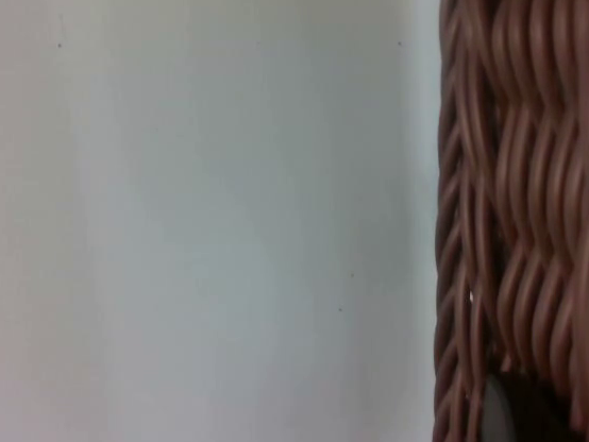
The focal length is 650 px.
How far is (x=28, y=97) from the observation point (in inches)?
9.16

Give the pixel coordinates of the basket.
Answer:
[528, 184]

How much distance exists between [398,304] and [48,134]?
18.3 centimetres

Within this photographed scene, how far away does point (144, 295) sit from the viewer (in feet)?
0.857

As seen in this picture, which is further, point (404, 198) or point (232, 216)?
point (404, 198)

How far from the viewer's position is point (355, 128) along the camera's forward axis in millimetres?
305

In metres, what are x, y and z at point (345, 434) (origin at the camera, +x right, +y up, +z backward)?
(0.025, -0.105, -0.320)

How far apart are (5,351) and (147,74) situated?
0.377 feet

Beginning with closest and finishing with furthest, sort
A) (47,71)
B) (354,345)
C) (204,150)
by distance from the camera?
(47,71) < (204,150) < (354,345)

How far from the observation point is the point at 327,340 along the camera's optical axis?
309 mm

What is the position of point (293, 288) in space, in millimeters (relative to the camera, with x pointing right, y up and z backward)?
(0, -31, -297)

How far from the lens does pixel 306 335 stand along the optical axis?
0.303 metres

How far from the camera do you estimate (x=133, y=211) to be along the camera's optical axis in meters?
0.256

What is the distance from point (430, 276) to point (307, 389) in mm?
88

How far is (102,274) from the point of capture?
0.252m

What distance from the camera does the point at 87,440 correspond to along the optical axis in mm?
255

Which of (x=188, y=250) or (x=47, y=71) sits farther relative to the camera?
(x=188, y=250)

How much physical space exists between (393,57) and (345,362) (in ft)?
0.487
